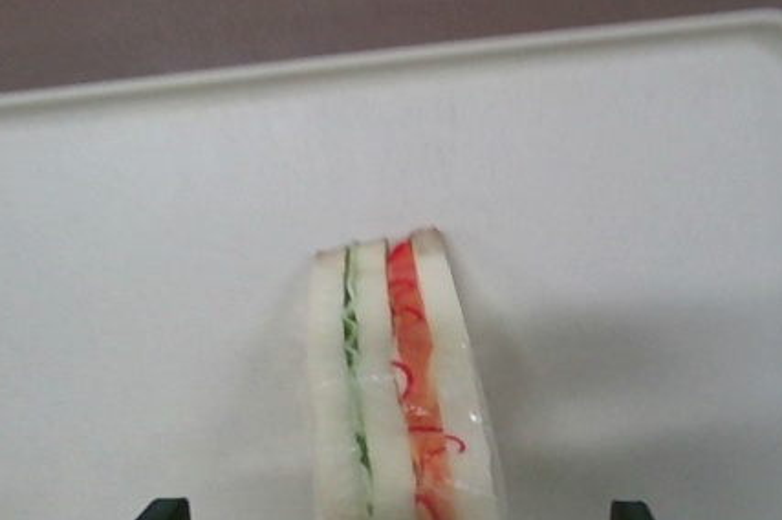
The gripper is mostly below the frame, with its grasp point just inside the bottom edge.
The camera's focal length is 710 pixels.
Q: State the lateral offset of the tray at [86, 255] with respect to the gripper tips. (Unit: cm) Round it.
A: left by 12 cm
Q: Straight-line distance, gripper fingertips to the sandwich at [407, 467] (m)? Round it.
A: 0.04 m
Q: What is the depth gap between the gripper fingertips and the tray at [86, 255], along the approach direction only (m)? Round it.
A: 0.10 m
